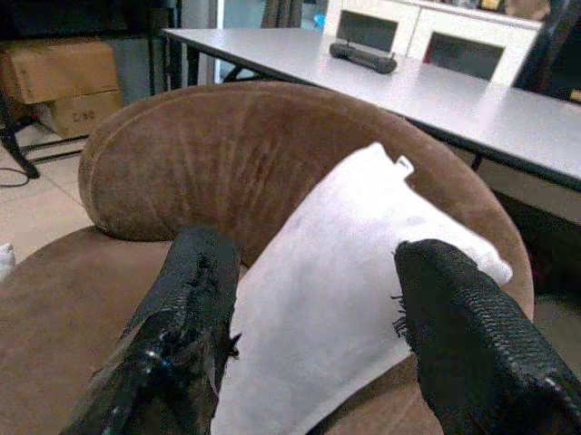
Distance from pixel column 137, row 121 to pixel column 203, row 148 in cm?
13.9cm
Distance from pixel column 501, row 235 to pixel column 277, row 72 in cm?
60.6cm
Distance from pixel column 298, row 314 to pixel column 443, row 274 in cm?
31.1cm
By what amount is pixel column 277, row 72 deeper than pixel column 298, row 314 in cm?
48.8cm
